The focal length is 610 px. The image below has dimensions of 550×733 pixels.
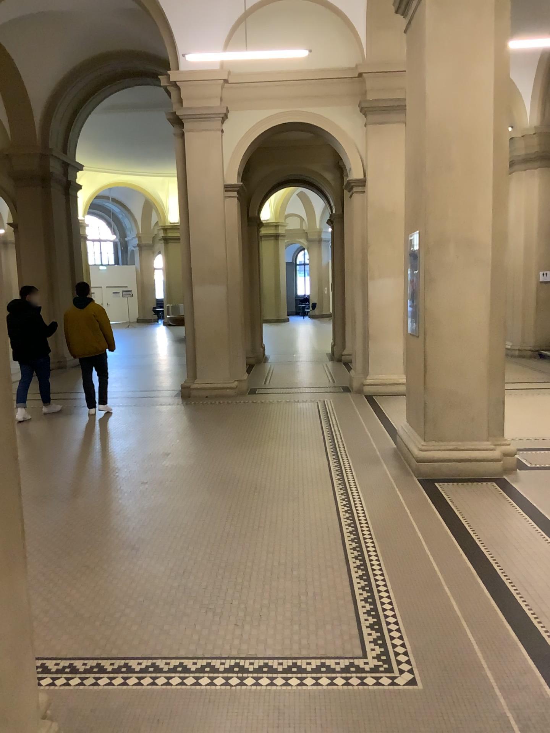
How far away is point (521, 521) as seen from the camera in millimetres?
4082

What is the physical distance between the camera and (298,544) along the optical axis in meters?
3.83

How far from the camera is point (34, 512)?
14.6 feet

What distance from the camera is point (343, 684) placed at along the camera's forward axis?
249 cm

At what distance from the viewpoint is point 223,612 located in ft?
10.0

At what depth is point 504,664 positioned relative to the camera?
102 inches

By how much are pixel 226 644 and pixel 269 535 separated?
121 cm

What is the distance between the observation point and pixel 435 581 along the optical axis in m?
3.31

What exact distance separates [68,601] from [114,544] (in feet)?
2.29

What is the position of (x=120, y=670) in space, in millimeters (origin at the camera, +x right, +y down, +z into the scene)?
(-660, 1340, 2617)

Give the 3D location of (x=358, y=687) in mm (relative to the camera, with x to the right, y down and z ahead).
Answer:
(342, 1336, 2473)

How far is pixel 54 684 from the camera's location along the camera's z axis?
2.55 metres

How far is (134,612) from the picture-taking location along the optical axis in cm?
307

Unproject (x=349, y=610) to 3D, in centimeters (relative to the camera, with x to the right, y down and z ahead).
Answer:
(38, 126, 305)
